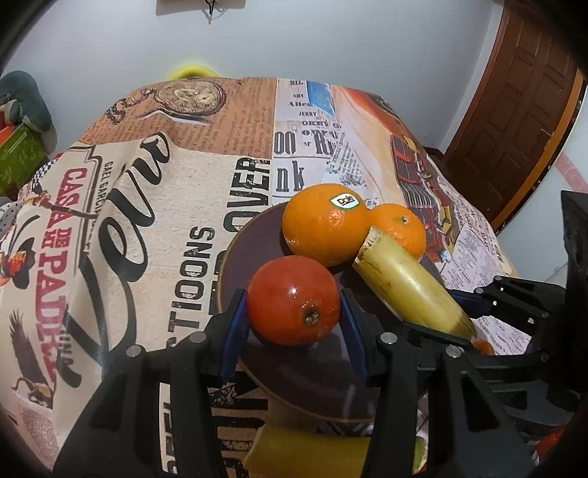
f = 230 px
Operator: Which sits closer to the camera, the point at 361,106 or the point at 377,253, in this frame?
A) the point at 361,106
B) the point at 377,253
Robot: B) the point at 377,253
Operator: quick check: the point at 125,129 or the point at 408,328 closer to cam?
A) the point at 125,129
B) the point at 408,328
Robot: B) the point at 408,328
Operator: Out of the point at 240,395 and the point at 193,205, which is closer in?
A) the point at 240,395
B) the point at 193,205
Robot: A) the point at 240,395
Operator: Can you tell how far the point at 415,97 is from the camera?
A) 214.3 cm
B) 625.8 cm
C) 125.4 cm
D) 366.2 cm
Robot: C) 125.4 cm
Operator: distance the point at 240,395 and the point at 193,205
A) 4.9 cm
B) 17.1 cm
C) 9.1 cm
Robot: B) 17.1 cm
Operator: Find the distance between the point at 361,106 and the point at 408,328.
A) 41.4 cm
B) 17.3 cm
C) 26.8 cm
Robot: A) 41.4 cm
